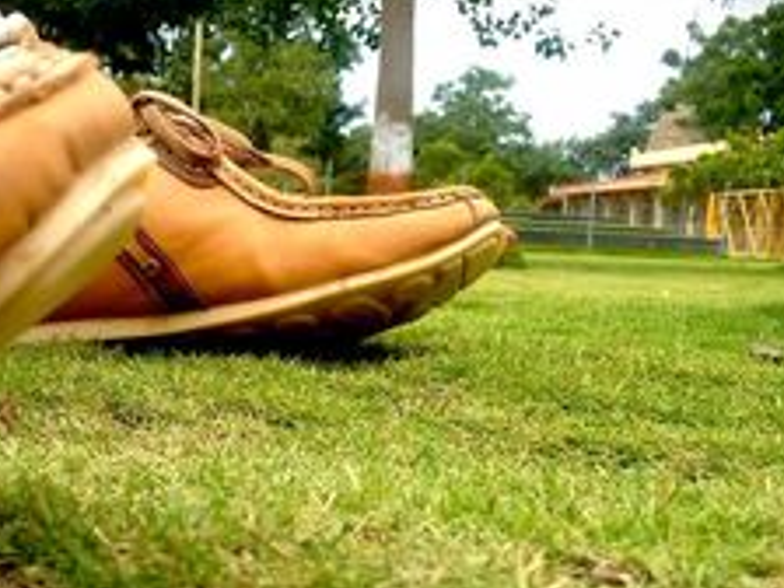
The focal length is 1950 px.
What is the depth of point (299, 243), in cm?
66.1
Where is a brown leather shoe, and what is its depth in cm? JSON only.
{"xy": [271, 250], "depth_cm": 65.7}
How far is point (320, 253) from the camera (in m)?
0.66
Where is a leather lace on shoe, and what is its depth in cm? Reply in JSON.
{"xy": [208, 141], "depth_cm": 66.2}
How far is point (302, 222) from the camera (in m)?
0.66
